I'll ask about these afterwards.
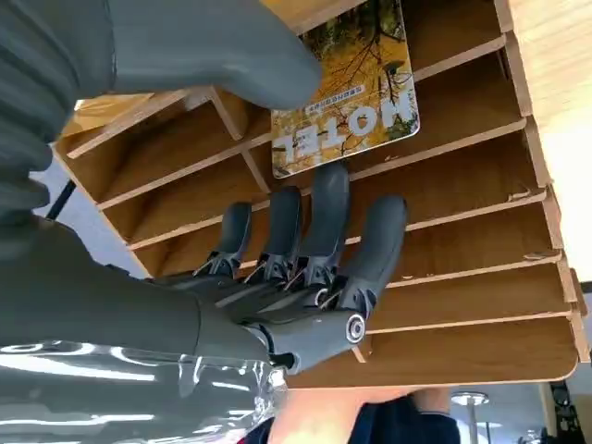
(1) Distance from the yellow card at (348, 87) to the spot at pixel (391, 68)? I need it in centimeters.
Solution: Around 1.6 centimeters
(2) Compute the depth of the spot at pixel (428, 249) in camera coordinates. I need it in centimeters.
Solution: Around 17.3 centimeters
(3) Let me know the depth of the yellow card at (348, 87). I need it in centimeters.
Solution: Around 13.6 centimeters
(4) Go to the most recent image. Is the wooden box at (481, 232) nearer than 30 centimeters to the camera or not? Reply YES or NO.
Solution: YES
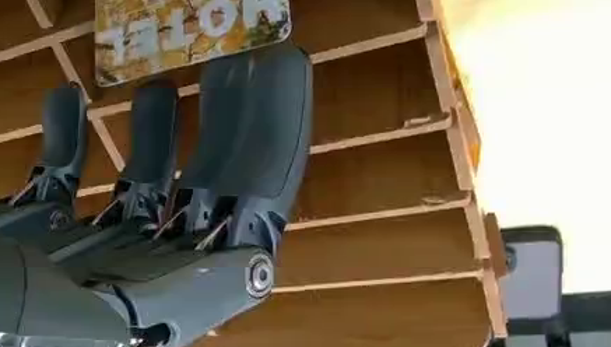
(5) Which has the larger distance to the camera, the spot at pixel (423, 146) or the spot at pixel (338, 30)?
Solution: The spot at pixel (423, 146)
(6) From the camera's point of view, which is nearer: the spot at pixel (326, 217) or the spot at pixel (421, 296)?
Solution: The spot at pixel (326, 217)
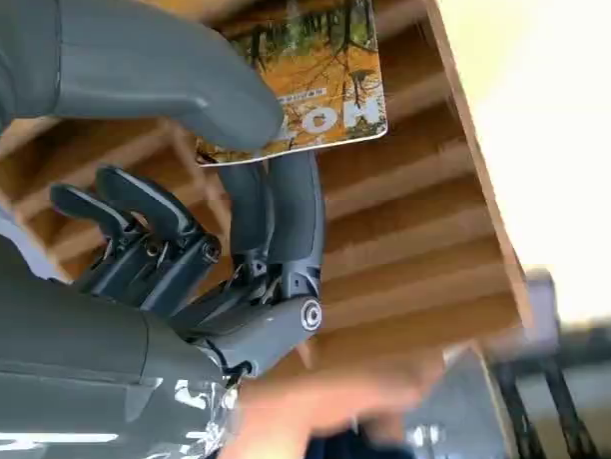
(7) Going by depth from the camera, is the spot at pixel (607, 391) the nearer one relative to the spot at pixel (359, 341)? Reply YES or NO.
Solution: NO
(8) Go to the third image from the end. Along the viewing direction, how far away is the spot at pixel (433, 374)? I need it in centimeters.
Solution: Around 19.4 centimeters
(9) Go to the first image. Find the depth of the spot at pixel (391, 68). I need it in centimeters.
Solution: Around 12.7 centimeters
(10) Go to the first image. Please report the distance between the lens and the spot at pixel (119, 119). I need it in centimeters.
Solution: Around 18.0 centimeters
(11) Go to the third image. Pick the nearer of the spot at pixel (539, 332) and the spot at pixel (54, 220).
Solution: The spot at pixel (54, 220)
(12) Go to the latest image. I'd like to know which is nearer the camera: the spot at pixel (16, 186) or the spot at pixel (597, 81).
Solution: The spot at pixel (16, 186)
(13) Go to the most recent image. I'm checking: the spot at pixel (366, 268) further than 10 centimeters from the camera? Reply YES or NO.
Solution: YES
